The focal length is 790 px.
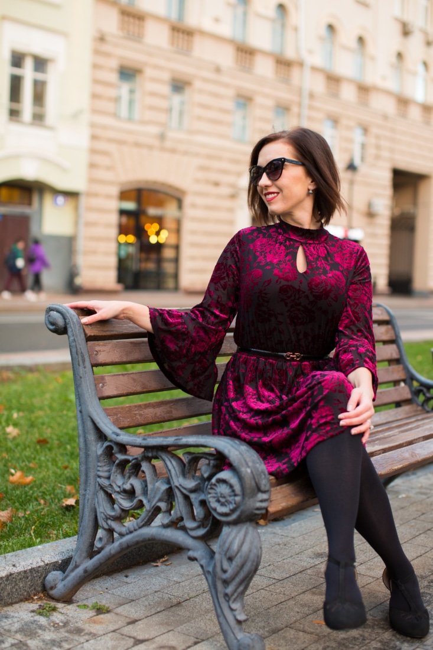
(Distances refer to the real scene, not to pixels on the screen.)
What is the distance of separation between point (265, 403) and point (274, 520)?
1.42m

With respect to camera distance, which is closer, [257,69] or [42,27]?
[42,27]

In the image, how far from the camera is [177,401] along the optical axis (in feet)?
10.1

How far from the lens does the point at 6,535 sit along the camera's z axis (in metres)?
3.32

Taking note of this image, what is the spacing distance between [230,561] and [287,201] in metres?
1.34

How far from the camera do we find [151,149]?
22.7 m

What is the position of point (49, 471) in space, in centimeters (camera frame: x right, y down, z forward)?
(-92, 81, 435)

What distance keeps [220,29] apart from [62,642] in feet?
78.3

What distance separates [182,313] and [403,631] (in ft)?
4.27

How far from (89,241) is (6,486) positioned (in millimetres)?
17982

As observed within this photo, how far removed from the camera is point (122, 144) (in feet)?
72.4

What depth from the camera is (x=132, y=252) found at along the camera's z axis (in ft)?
77.8

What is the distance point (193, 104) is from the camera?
77.6 feet

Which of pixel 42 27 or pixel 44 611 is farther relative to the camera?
pixel 42 27

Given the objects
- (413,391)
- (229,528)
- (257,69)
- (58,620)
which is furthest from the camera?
(257,69)

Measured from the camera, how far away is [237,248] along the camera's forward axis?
2902 millimetres

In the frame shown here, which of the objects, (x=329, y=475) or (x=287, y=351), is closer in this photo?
(x=329, y=475)

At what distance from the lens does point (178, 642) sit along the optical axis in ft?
8.14

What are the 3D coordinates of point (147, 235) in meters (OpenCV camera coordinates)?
(-2.09, -2.71, 23.77)

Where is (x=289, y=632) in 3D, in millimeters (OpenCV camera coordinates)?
(240, 1005, 2570)

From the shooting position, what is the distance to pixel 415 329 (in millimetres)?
16344

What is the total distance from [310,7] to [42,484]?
85.4 ft

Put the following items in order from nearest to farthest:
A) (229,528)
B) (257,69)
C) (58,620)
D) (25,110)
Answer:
(229,528), (58,620), (25,110), (257,69)
